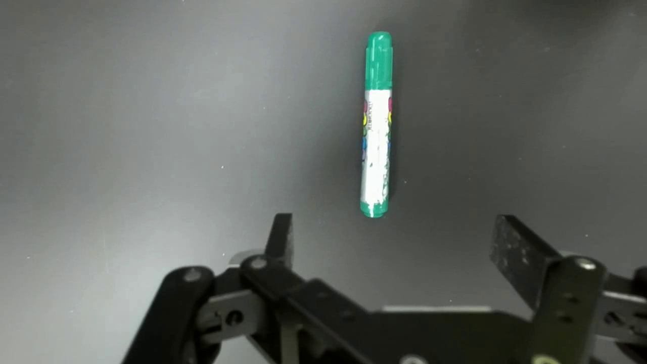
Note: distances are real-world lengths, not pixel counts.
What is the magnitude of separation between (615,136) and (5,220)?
0.444 metres

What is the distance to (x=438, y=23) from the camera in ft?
0.761

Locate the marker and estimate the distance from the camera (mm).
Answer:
(376, 141), 240 mm

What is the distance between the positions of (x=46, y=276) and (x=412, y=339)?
325 mm

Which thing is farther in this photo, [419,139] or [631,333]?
[419,139]

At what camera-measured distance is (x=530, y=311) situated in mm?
306

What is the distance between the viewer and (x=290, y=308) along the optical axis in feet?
0.297

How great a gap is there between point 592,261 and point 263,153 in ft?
0.646

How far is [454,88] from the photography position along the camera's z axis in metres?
0.246

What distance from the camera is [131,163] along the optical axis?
26.3 centimetres

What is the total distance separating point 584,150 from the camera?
260 mm

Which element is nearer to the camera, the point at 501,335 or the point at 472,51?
the point at 501,335

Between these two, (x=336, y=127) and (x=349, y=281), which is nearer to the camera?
(x=336, y=127)

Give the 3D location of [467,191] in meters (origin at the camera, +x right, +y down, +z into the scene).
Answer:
(0.103, 0.006, 0.270)

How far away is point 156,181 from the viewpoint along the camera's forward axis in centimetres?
26.7

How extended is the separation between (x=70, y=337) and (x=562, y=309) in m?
0.368

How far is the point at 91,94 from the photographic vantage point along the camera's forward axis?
9.71 inches

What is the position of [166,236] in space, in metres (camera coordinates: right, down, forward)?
(-0.121, 0.040, 0.282)
